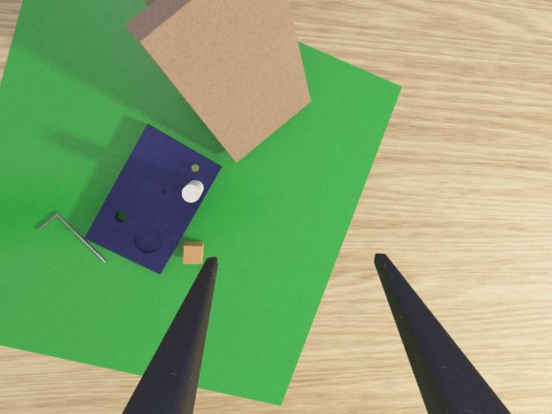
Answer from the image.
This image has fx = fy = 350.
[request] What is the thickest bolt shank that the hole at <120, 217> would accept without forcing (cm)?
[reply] 1.2 cm
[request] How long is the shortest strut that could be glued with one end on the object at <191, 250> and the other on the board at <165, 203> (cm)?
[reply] 0.6 cm
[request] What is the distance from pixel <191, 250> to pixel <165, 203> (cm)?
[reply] 5.9 cm
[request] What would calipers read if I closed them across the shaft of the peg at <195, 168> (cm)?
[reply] 0.7 cm
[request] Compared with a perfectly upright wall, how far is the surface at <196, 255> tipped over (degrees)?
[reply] 90 deg
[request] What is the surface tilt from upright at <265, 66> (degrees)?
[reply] 34 deg
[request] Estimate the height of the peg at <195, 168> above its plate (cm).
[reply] 0.8 cm
